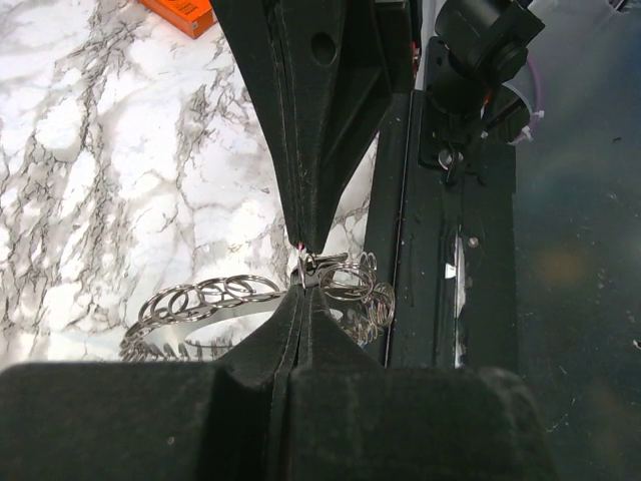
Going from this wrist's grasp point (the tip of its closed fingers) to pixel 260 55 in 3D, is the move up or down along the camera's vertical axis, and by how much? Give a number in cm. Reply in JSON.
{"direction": "up", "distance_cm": 8.2}

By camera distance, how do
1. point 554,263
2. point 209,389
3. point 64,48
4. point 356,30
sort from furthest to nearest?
point 64,48 → point 554,263 → point 356,30 → point 209,389

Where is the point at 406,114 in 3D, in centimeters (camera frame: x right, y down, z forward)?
(9.9, -15.5, 46.6)

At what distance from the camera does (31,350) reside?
32.5 cm

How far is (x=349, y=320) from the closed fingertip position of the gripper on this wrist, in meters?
0.03

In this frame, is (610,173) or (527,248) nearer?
(527,248)

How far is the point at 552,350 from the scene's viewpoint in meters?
0.38

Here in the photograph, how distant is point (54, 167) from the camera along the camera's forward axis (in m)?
0.39

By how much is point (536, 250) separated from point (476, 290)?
3.47 inches

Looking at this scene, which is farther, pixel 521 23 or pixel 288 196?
pixel 521 23

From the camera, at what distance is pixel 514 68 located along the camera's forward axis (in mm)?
370

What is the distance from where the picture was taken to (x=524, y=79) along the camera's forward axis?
1.663 feet

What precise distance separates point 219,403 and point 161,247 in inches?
14.25

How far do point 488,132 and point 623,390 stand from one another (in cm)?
30.4

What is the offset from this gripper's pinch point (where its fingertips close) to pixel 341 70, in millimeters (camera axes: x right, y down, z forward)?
(13, -87, 3)

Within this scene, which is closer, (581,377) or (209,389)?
(209,389)

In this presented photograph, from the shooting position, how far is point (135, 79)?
0.44 m

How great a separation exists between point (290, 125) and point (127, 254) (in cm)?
28.7

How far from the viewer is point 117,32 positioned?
1.505ft

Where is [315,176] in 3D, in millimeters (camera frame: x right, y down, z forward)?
(-3, -26, 147)

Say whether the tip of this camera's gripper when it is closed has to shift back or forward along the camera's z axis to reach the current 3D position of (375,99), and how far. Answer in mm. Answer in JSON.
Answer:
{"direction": "forward", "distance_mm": 21}

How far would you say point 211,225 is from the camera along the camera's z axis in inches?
15.14

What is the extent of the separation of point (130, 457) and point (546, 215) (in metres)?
0.48

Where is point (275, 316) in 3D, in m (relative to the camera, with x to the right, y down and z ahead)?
(-0.013, 0.020, 0.110)

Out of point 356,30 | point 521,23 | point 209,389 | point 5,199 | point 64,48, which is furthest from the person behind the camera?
point 64,48

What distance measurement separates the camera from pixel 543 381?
366 millimetres

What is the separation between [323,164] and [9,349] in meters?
0.34
